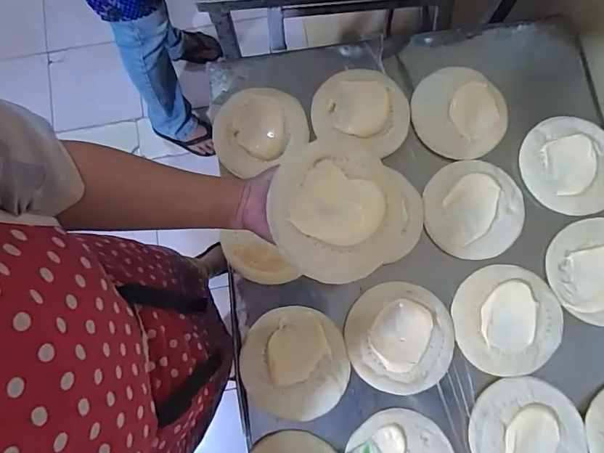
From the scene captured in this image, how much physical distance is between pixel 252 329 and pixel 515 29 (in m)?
0.65

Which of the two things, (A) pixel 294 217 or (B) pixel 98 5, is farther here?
(B) pixel 98 5

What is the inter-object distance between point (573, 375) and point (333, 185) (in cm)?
61.9

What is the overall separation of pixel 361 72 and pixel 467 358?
1.476 feet

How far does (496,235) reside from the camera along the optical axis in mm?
626

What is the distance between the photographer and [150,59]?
1092mm

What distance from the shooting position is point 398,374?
1.918 ft

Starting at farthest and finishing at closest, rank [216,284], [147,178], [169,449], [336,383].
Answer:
[216,284]
[336,383]
[169,449]
[147,178]

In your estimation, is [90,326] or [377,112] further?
[377,112]

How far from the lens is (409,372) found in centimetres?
58.5

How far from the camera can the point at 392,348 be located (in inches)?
23.07

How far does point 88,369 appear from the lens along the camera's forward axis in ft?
0.85

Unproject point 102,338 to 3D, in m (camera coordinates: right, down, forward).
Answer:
(-0.133, 0.075, 0.286)

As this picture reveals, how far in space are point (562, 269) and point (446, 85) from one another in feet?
1.05

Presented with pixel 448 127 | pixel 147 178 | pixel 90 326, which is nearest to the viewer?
pixel 90 326

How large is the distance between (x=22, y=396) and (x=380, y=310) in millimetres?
462

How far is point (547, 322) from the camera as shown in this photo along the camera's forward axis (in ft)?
1.94

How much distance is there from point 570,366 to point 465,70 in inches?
21.09

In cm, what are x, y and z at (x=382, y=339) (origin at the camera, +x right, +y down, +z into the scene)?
(11.0, 15.5, 58.8)

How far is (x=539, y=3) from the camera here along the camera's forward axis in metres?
0.80

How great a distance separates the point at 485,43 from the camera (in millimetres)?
729

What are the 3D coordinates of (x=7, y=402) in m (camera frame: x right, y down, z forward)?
(-0.139, 0.083, 0.202)
